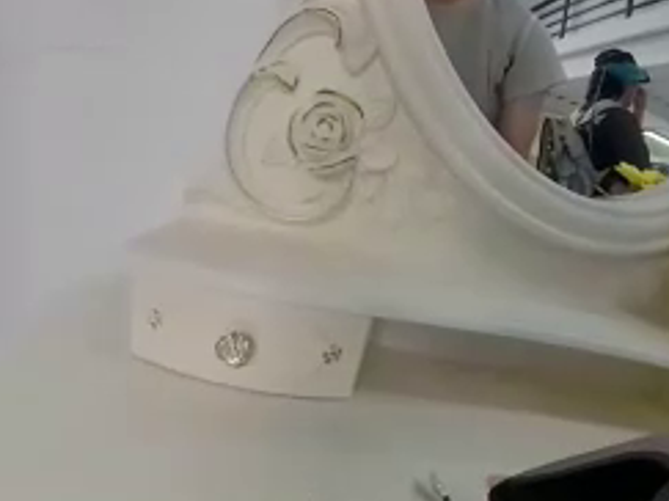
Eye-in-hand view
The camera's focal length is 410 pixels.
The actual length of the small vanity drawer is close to 166 millimeters.
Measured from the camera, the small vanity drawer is 277 millimeters away.
